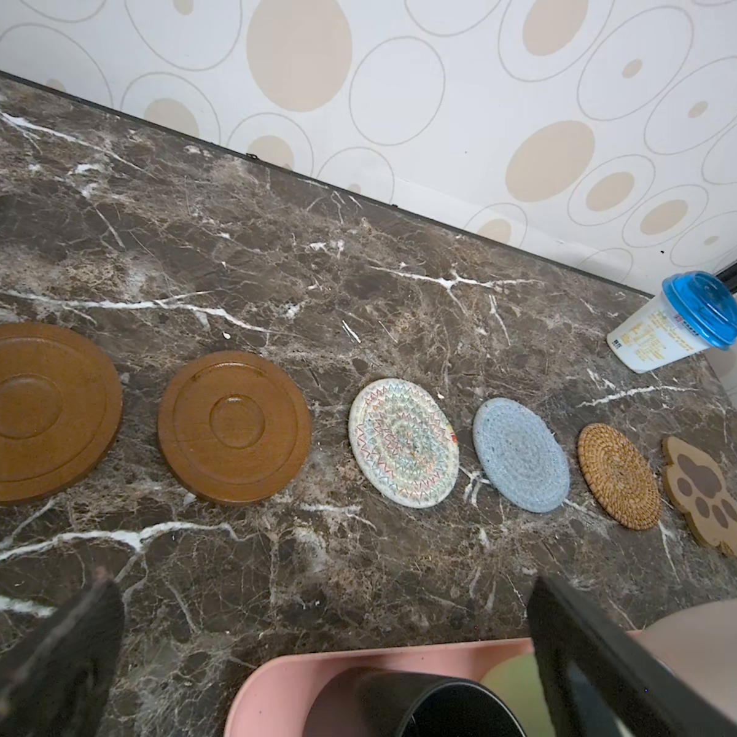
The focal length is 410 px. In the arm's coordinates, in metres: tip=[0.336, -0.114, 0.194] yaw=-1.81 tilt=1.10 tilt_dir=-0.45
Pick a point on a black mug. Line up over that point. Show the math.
Black mug: pixel (370, 702)
Going straight down, the gripper lands at: (205, 639)
Error right in the image ≈ 0.072 m
Error up in the image ≈ -0.025 m
Image right, in the arm's axes = (cos(yaw), sin(yaw)) = (cos(-1.81), sin(-1.81)) = (-0.237, -0.972)
Image up, in the arm's axes = (-sin(yaw), cos(yaw)) = (0.972, -0.237)
Move = error right × image right + error up × image up = 0.072 × (-0.237, -0.972) + (-0.025) × (0.972, -0.237) = (-0.041, -0.064) m
New position = tip + move = (0.336, -0.114) + (-0.041, -0.064) = (0.295, -0.178) m
Length of the move = √((-0.041)² + (-0.064)²) = 0.076 m
Already lined up (within 0.02 m)? 0.076 ≥ 0.02, so no
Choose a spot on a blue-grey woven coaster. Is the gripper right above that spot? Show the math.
Blue-grey woven coaster: pixel (522, 456)
Going straight down, the gripper lands at: (205, 639)
Error right in the image ≈ 0.271 m
Error up in the image ≈ 0.141 m
Image right, in the arm's axes = (cos(yaw), sin(yaw)) = (cos(-1.81), sin(-1.81)) = (-0.237, -0.972)
Image up, in the arm's axes = (-sin(yaw), cos(yaw)) = (0.972, -0.237)
Move = error right × image right + error up × image up = 0.271 × (-0.237, -0.972) + 0.141 × (0.972, -0.237) = (0.073, -0.297) m
New position = tip + move = (0.336, -0.114) + (0.073, -0.297) = (0.409, -0.411) m
Length of the move = √(0.073² + (-0.297)²) = 0.306 m
Lined up (within 0.02 m)? 0.306 ≥ 0.02, so no
